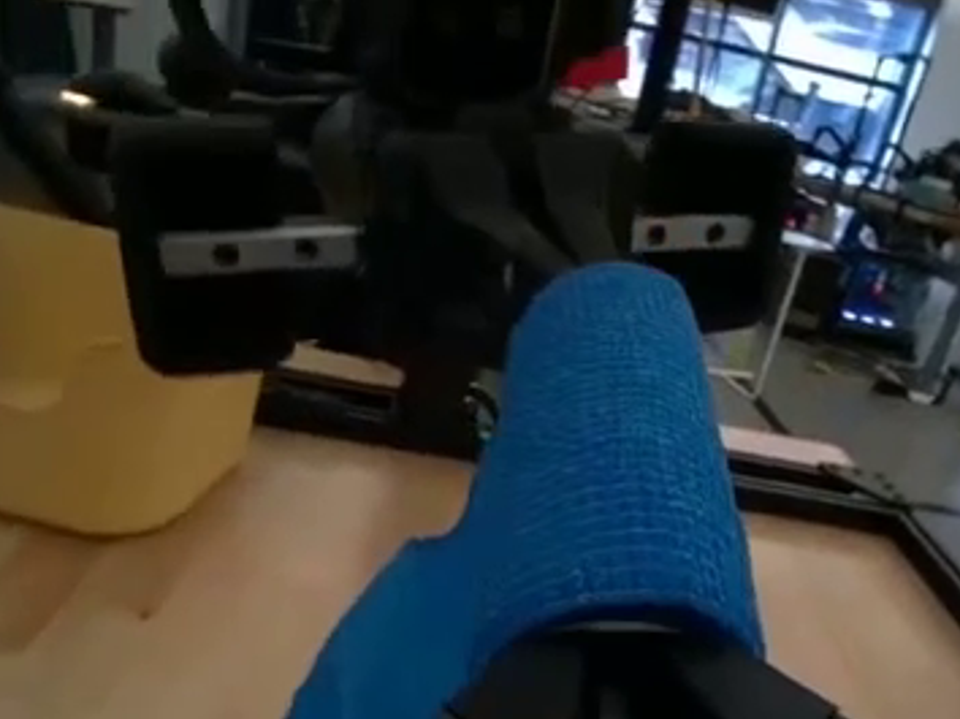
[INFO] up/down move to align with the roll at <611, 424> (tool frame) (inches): up by 0.9
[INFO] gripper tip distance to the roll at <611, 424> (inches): 1.0
